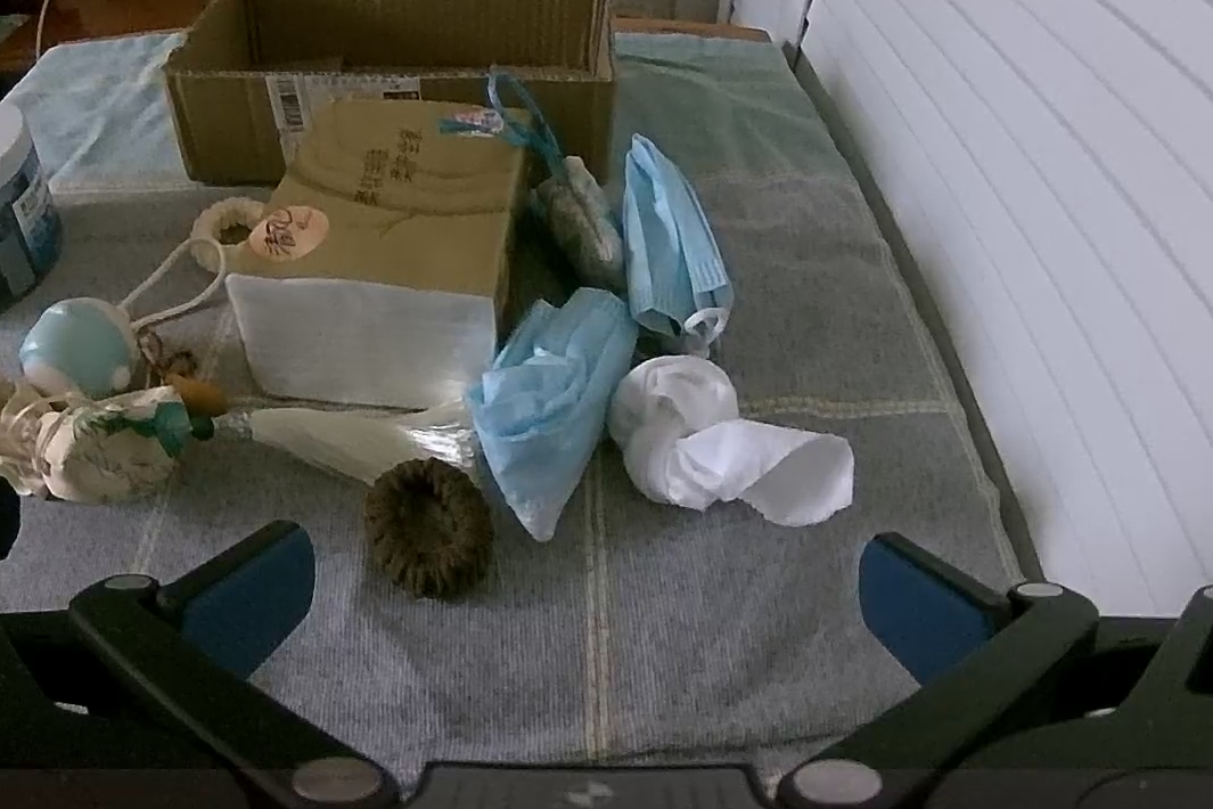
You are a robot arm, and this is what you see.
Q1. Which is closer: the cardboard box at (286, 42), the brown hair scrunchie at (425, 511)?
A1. The brown hair scrunchie is closer.

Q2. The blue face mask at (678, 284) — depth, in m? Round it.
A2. About 0.31 meters.

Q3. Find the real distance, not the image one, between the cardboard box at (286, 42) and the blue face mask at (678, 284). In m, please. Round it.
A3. Looks like 0.32 meters.

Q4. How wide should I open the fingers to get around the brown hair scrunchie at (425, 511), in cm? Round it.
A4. Approximately 4 centimeters.

